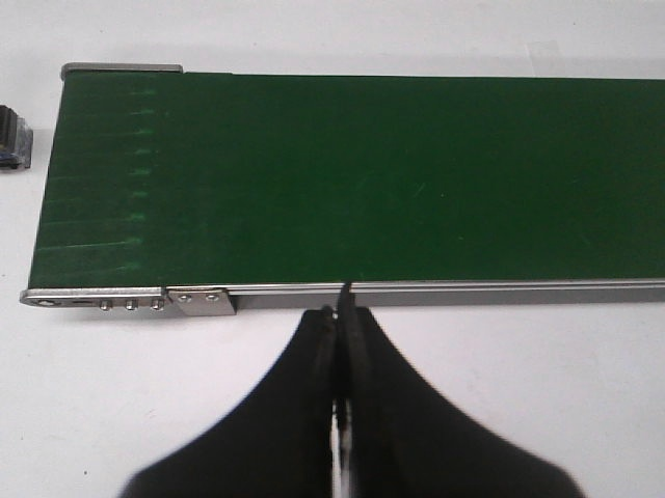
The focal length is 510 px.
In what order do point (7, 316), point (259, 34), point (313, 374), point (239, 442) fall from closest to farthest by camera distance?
point (239, 442), point (313, 374), point (7, 316), point (259, 34)

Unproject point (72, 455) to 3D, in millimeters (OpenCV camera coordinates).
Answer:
(-164, 144, 322)

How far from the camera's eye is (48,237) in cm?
30.0

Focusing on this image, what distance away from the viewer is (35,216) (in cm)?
37.5

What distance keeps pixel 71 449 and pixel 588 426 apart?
340 mm

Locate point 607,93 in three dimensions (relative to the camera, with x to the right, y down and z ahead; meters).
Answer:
(0.194, -0.094, 0.365)

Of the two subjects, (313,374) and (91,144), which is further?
(91,144)

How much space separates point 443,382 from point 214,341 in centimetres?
16.1

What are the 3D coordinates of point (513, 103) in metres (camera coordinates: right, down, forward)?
(0.125, -0.085, 0.356)

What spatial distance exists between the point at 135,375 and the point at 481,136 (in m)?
0.28

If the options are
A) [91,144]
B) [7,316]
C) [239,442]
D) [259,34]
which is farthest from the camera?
[259,34]

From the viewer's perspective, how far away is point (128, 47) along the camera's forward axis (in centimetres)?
43.0

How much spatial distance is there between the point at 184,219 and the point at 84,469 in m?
0.17

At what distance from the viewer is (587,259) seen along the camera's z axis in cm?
31.7

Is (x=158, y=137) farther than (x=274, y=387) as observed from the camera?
Yes

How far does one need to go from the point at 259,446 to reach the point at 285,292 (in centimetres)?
24.6

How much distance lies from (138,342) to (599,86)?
36.9 cm

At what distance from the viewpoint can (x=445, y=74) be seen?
1.466 feet

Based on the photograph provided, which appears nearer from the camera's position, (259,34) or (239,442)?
(239,442)

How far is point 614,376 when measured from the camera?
364 millimetres

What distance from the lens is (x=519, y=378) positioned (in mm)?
359

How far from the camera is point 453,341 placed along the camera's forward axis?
14.37 inches

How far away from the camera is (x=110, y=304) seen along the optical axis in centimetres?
29.7
